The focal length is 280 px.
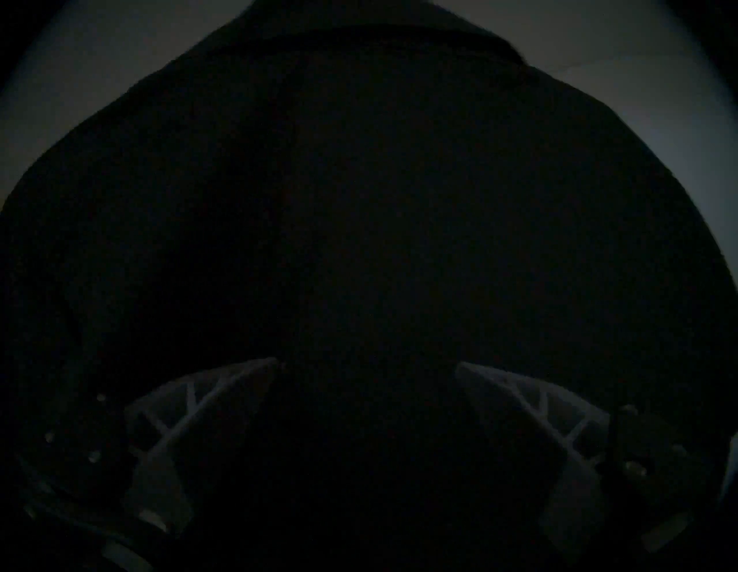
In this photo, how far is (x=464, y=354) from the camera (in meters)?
0.123

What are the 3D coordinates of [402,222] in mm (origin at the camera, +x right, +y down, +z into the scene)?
(17, -31, 138)

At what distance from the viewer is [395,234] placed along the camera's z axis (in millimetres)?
135

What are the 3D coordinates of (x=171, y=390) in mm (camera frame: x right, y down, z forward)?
(-55, 30, 72)

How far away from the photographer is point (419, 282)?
13.0 centimetres

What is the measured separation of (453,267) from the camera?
0.436 ft

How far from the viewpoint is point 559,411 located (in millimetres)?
71

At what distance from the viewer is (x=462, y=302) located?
12.9 centimetres

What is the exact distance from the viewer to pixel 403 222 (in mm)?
138

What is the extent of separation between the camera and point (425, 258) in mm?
133

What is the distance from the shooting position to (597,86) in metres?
0.282

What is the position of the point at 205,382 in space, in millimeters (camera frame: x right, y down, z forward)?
(-50, 31, 82)
